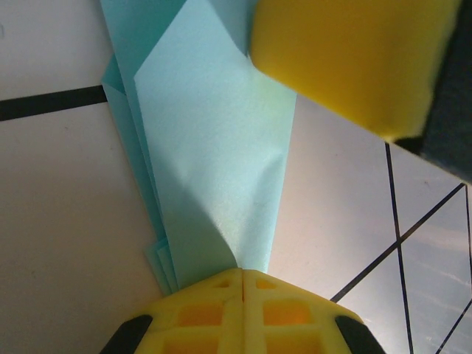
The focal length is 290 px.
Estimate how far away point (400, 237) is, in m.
0.158
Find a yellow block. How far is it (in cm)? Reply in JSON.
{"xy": [364, 58], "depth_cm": 4.7}
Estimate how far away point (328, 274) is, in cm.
12.4
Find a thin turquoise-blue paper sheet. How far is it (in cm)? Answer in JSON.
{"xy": [203, 121], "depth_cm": 8.1}
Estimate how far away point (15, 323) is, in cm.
6.3
